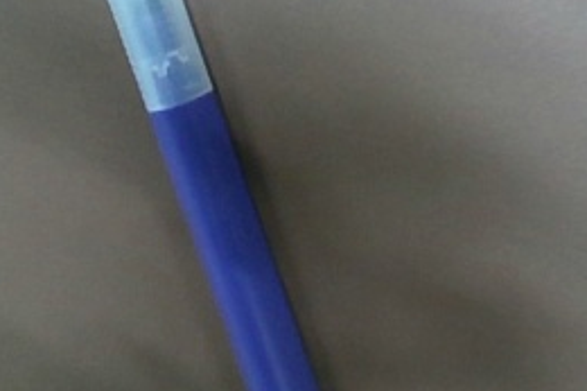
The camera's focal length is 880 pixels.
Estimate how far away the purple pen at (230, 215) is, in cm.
19.0
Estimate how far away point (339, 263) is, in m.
0.201
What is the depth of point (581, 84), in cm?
18.8
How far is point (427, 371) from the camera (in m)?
0.204
